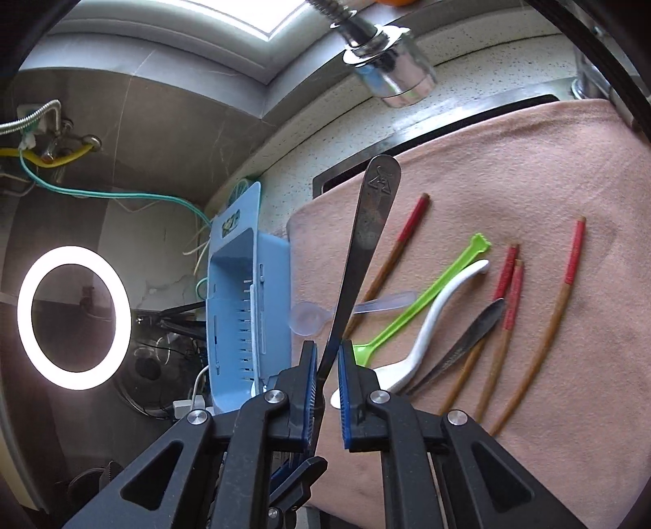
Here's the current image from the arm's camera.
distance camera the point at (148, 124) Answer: approximately 288 millimetres
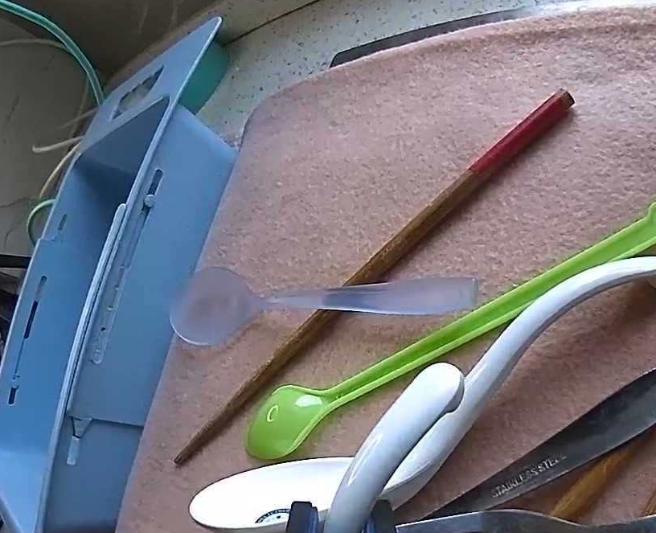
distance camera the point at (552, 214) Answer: approximately 146 millimetres
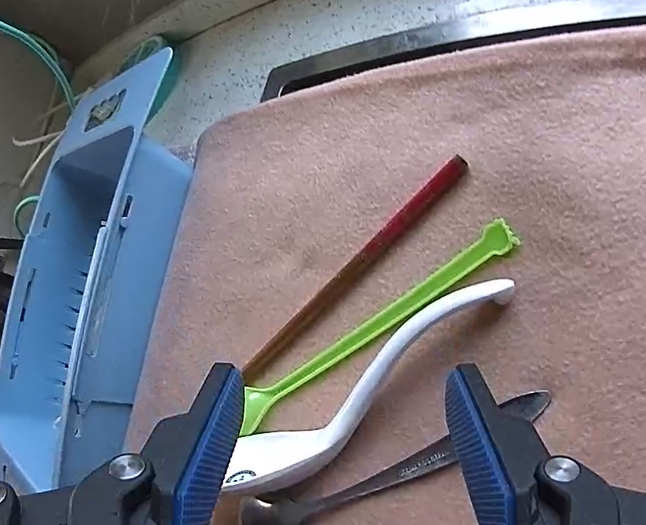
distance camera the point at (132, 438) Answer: approximately 279 millimetres
